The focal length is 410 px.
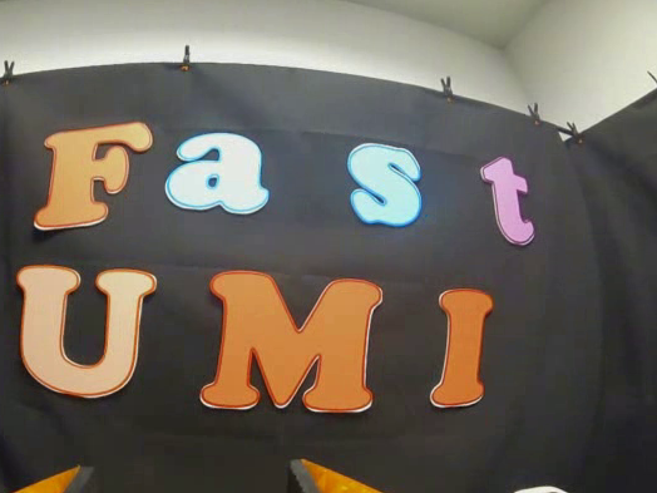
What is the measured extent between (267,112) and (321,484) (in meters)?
0.981

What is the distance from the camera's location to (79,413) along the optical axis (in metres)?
0.607

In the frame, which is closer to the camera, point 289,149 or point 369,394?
point 369,394

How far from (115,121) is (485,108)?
111.5 centimetres

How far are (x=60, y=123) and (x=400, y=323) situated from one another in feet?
3.213

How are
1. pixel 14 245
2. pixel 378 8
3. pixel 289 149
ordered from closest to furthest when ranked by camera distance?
1. pixel 14 245
2. pixel 289 149
3. pixel 378 8

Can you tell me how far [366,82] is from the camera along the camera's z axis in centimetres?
109.7

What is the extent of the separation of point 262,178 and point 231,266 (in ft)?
0.798

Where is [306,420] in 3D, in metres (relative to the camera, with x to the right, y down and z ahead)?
(-0.022, 0.381, 0.719)

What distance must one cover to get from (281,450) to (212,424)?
154mm

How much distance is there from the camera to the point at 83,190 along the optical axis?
76.4cm

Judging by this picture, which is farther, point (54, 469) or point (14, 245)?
point (14, 245)

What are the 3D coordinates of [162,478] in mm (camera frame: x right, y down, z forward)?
(-292, 527, 621)

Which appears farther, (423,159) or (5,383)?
(423,159)

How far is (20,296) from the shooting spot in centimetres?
64.8

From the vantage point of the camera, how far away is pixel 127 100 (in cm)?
89.4

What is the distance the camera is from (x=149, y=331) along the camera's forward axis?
68.6 cm

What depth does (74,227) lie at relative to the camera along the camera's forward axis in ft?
2.370

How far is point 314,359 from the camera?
75.1cm

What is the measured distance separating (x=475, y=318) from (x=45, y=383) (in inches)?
36.98

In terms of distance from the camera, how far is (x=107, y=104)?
0.876m

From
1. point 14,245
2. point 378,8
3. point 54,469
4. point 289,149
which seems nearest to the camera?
point 54,469

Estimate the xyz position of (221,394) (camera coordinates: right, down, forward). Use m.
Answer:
(-0.190, 0.319, 0.692)
